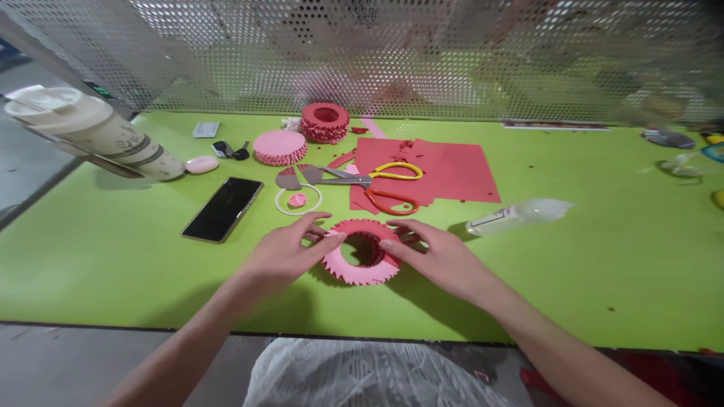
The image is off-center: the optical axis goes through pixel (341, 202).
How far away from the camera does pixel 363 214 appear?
1.095 ft

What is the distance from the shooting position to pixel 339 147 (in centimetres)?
42.9

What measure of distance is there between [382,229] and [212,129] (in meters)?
0.518

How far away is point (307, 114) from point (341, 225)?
0.344 metres

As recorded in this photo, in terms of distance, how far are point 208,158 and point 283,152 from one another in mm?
161

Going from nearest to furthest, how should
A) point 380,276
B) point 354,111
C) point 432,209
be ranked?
point 380,276 < point 432,209 < point 354,111

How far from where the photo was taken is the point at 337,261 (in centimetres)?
21.7

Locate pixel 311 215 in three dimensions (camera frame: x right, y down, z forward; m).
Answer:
(-0.042, 0.024, 0.249)

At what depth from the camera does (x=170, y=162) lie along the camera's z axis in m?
0.340

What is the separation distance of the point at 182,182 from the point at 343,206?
338 millimetres

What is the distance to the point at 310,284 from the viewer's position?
0.264m

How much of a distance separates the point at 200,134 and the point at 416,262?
0.582 metres

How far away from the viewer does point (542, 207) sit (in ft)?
0.699

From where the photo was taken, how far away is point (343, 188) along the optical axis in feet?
1.186

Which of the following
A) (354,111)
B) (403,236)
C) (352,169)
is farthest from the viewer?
(354,111)

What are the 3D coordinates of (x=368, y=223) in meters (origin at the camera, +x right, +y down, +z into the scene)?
(0.036, 0.037, 0.244)

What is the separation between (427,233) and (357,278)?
0.117 metres

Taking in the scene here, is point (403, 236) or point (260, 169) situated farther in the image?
point (260, 169)

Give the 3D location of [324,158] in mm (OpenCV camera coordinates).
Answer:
(-39, -136, 408)

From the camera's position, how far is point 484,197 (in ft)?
1.177

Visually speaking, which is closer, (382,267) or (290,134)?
(382,267)

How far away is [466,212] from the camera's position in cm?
33.9

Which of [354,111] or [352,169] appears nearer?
[352,169]
